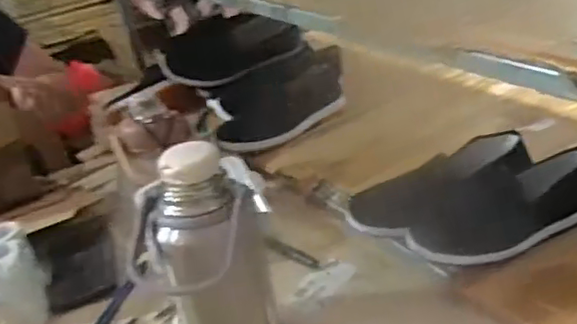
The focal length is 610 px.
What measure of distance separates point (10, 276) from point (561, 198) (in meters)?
0.645

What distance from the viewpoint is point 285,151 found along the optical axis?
1.038 metres

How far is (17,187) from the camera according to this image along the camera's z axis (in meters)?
1.046

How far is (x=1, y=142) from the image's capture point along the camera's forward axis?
1023 millimetres

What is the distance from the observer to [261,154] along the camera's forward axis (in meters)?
1.040

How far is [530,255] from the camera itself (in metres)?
0.665

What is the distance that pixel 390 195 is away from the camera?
2.539 feet

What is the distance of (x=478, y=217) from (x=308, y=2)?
52.8 cm

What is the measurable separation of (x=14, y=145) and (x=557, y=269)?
0.830 meters

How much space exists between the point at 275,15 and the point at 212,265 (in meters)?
0.371

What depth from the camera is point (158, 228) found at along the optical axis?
1.945 ft

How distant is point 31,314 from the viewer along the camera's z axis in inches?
29.77

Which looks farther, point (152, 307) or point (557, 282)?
point (152, 307)

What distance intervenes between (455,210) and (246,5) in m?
0.395

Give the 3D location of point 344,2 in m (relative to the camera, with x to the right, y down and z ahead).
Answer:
(0.104, -0.289, 1.102)

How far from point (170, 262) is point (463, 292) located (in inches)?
12.21

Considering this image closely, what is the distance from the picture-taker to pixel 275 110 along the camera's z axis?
1309mm

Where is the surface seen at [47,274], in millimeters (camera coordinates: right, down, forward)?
(-296, 141, 843)

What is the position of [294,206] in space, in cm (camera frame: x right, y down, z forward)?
(1.3, 6.7, 93.7)
